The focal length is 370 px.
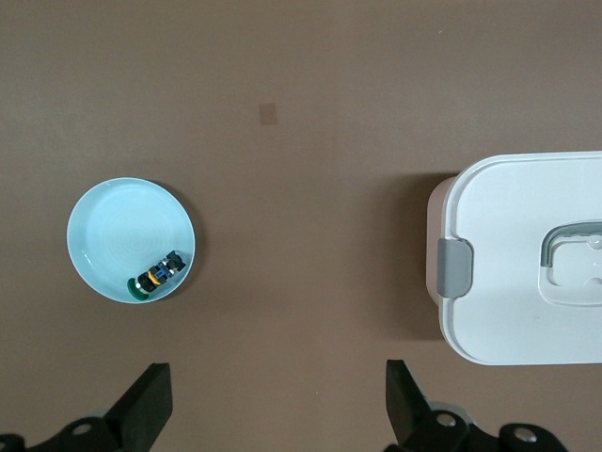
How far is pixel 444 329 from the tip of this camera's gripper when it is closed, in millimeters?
299

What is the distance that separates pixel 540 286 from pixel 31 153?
2.256 ft

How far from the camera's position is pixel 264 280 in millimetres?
550

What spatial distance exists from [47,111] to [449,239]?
56.5cm

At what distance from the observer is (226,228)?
1.769 feet

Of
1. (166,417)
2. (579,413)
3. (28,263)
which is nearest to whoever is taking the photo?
(166,417)

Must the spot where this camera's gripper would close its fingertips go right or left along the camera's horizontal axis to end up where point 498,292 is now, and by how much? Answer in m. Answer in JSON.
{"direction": "right", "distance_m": 0.222}

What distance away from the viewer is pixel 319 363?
1.868ft

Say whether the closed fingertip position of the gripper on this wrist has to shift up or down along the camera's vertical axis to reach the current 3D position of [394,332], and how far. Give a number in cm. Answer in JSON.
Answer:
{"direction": "down", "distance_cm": 9.7}

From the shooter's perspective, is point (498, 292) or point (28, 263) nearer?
point (498, 292)

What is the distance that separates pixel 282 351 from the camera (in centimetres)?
56.6

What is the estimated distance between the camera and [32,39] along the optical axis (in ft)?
1.646

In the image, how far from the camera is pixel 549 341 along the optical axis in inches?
15.77

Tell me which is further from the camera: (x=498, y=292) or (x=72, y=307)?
(x=72, y=307)

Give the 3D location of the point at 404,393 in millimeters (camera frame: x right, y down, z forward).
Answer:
(34, 54, 121)

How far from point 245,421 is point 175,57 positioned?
0.559 metres

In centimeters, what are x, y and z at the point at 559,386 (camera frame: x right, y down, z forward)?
(40.8, 25.0, 57.7)

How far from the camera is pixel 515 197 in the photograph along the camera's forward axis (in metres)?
0.379

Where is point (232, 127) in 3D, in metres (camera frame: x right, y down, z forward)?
(-0.101, -0.146, 0.519)

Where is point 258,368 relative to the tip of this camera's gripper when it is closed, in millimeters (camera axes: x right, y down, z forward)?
(-61, 155, 406)

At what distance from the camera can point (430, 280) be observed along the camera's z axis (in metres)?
0.497

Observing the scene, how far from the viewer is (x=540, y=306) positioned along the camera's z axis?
39.6cm

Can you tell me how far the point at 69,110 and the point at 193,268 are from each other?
28.6 cm

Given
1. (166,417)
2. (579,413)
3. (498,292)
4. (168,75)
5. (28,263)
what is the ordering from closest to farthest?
(166,417) → (498,292) → (168,75) → (28,263) → (579,413)

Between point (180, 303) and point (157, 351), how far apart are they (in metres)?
0.087

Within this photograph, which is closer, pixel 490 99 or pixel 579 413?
pixel 490 99

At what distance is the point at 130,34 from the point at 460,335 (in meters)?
0.577
